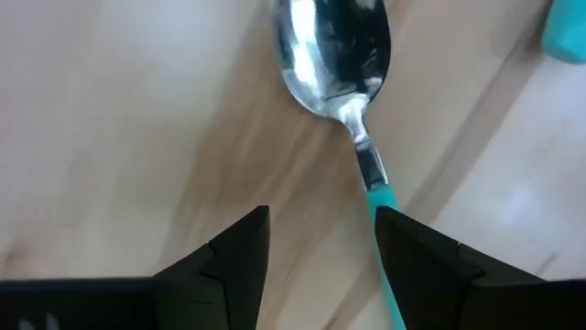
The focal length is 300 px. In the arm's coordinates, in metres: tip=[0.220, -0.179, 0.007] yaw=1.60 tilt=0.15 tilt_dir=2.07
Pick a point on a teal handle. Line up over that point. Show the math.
Teal handle: at (381, 195)
Going straight down, the gripper lands at: (315, 204)
Offset right in the image ≈ 0.023 m
Offset up in the image ≈ 0.006 m
Image right, in the arm's axes = (cos(yaw), sin(yaw)) = (cos(1.60), sin(1.60)) = (-0.029, 1.000)
Image up, in the arm's axes = (-sin(yaw), cos(yaw)) = (-1.000, -0.029)
Move = offset right × image right + offset up × image up = 0.023 × (-0.029, 1.000) + 0.006 × (-1.000, -0.029) = (-0.007, 0.023) m
New position = tip + move = (0.220, -0.179) + (-0.007, 0.023) = (0.213, -0.156) m
Distance to move = √((-0.007)² + 0.023²) = 0.024 m
Lined up to begin with (within 0.02 m)? 0.024 ≥ 0.02, so no
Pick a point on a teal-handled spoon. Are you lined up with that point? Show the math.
Teal-handled spoon: at (332, 35)
Going straight down, the gripper lands at: (315, 204)
Offset right in the image ≈ 0.003 m
Offset up in the image ≈ 0.064 m
Image right, in the arm's axes = (cos(yaw), sin(yaw)) = (cos(1.60), sin(1.60)) = (-0.029, 1.000)
Image up, in the arm's axes = (-sin(yaw), cos(yaw)) = (-1.000, -0.029)
Move = offset right × image right + offset up × image up = 0.003 × (-0.029, 1.000) + 0.064 × (-1.000, -0.029) = (-0.064, 0.001) m
New position = tip + move = (0.220, -0.179) + (-0.064, 0.001) = (0.156, -0.178) m
Distance to move = √((-0.064)² + 0.001²) = 0.064 m
Lined up (within 0.02 m)? 0.064 ≥ 0.02, so no
